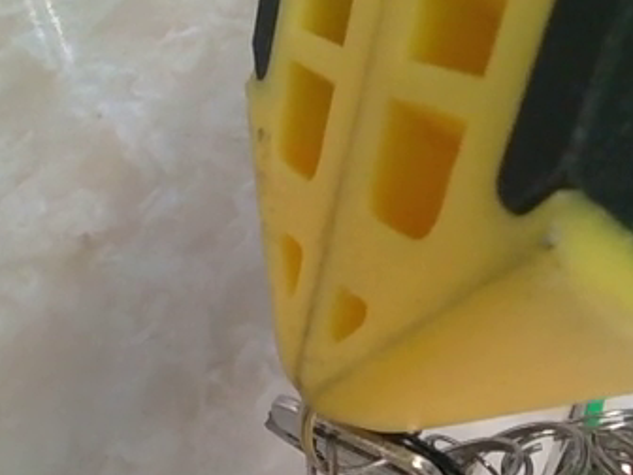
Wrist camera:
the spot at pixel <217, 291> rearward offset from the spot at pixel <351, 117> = 0.207 metres.
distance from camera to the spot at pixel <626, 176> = 0.046 metres.
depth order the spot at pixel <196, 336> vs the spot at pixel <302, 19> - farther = The spot at pixel <196, 336>.
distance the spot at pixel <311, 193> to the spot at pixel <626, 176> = 0.034 metres.
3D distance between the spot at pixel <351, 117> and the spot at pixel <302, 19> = 0.016 metres.
